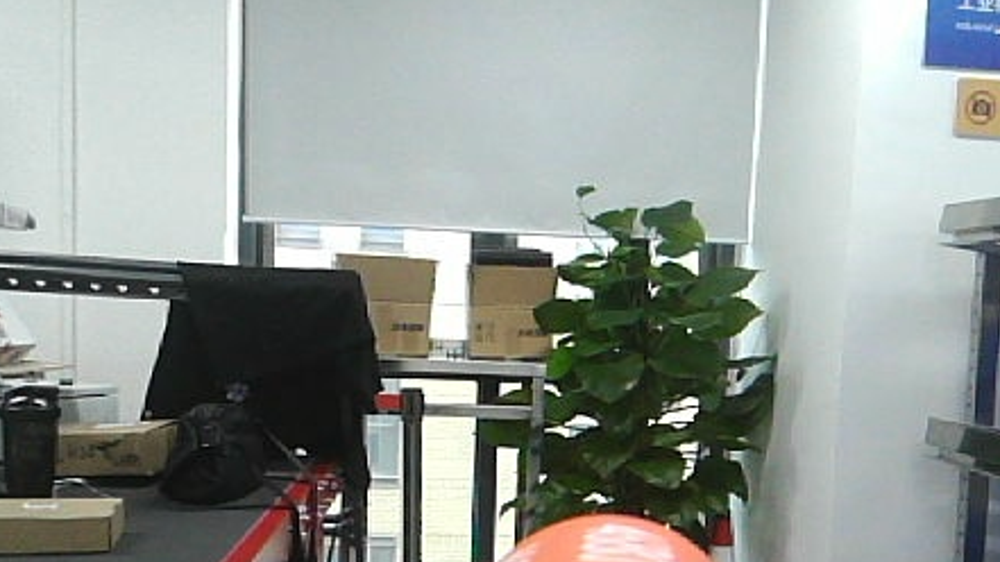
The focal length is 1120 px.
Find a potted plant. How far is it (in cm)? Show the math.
Location: (656, 406)
Edge pixels: (549, 354), (771, 381)
Span in the image = √((771 - 549)² + (381 - 354)²) = 224 px
True span ≈ 58.5 cm
Distance = focal length × true span / span in the image = 1120 × 58.5 / 224 = 292.5 cm
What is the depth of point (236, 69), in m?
2.840
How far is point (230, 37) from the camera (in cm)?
282.5
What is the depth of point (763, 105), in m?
2.978
